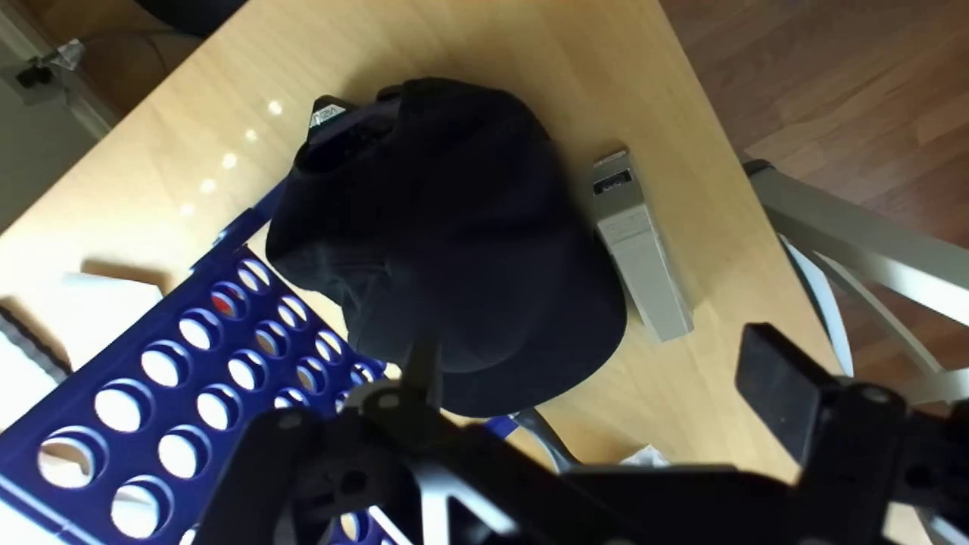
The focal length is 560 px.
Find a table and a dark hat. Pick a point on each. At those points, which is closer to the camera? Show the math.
Table: at (545, 46), depth ≈ 34.5 cm
Dark hat: at (455, 235), depth ≈ 28.5 cm
Comparison: 28.5 < 34.5
Closer to the camera: dark hat
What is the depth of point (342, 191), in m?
0.32
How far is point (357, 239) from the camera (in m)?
0.30
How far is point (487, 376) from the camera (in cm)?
42.1
